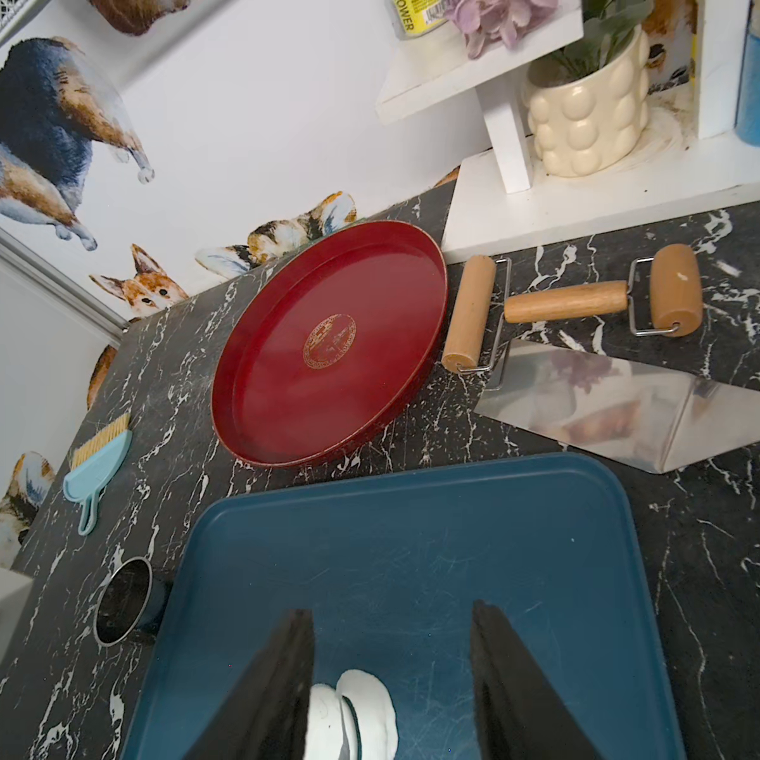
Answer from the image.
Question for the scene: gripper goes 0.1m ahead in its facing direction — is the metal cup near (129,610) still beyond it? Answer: yes
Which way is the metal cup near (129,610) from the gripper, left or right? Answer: left
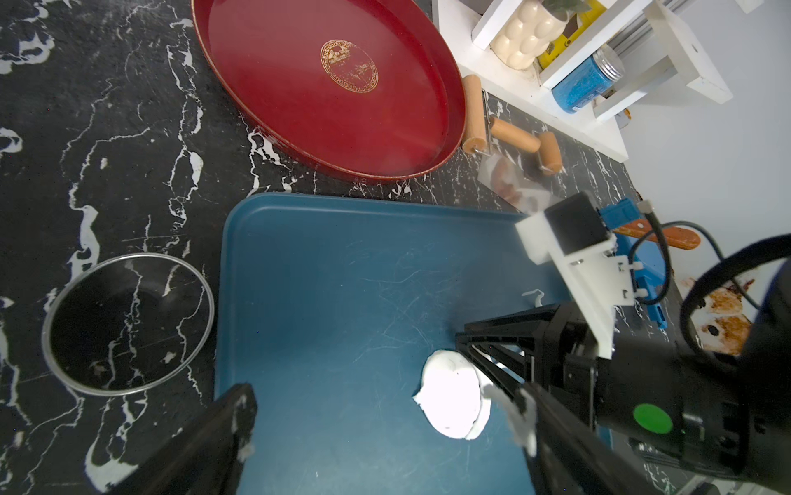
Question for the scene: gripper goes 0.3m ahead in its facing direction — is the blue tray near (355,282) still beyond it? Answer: no
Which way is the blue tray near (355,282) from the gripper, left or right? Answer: left
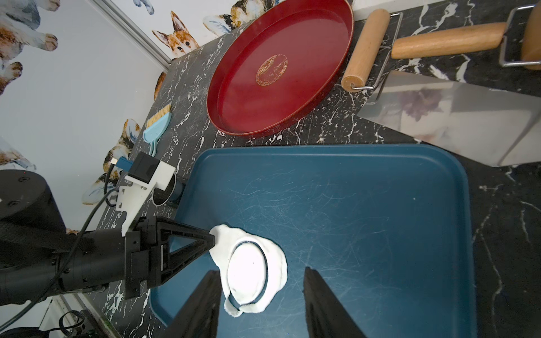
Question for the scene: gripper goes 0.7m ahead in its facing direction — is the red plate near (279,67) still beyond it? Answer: no
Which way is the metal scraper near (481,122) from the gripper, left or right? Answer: right
